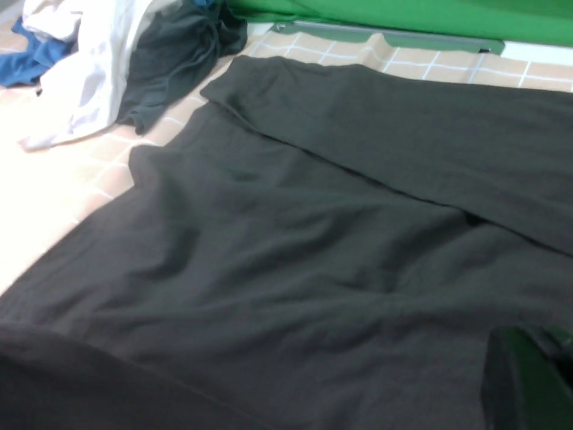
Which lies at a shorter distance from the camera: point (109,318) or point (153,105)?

point (109,318)

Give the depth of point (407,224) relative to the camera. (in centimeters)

43.5

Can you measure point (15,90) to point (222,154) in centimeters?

38.6

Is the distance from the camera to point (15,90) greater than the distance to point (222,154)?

yep

